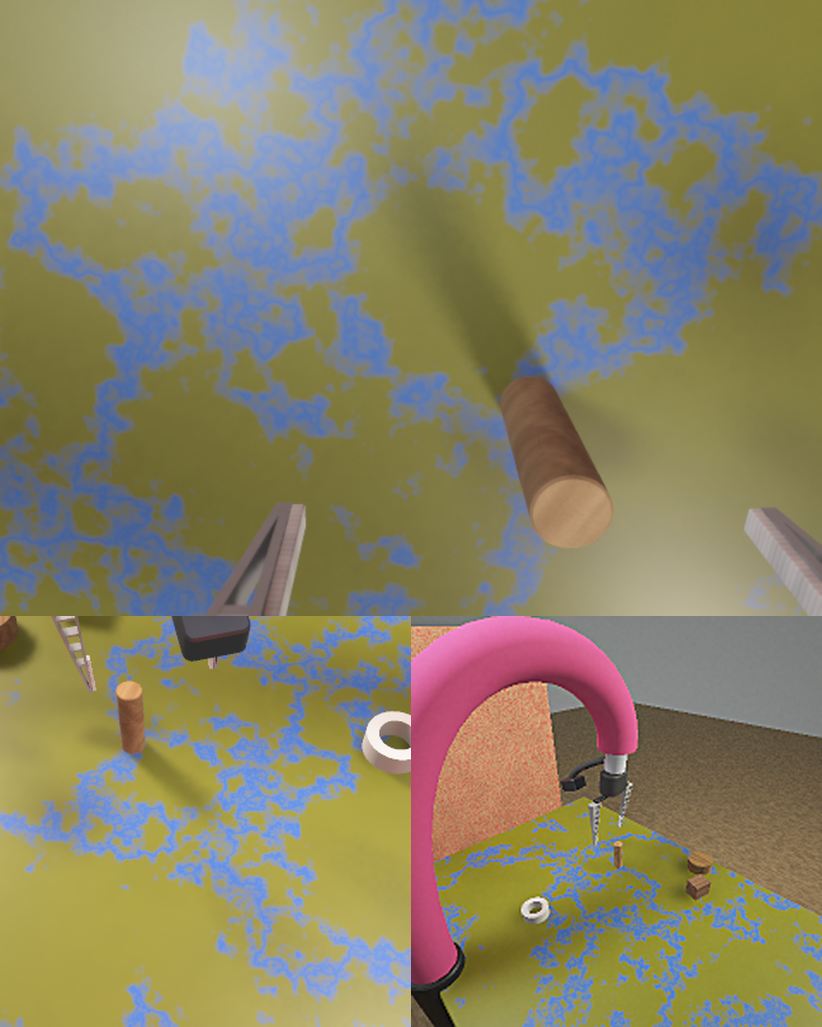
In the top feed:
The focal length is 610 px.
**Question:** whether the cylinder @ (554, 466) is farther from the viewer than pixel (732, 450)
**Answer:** No.

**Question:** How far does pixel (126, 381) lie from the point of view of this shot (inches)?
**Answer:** 8.5 in.

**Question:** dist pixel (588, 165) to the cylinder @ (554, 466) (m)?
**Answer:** 0.096 m.

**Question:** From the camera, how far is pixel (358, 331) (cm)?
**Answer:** 20.9 cm.

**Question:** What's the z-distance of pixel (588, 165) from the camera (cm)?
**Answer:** 19.2 cm.

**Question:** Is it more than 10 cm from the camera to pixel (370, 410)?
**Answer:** Yes.

